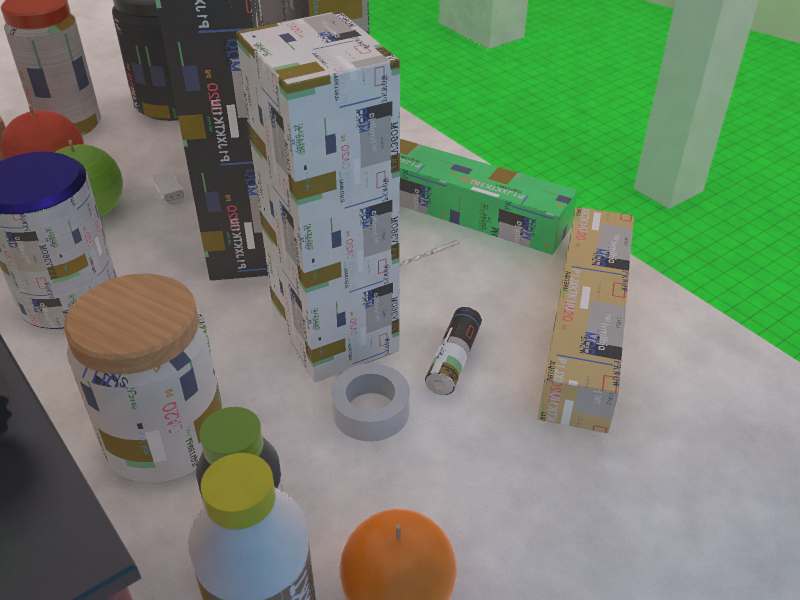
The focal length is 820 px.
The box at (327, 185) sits 46.8 cm from the camera.
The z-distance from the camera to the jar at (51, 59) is 75.2 cm.
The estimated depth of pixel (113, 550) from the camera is 23.4 cm.
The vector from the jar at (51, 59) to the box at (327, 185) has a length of 42.6 cm.
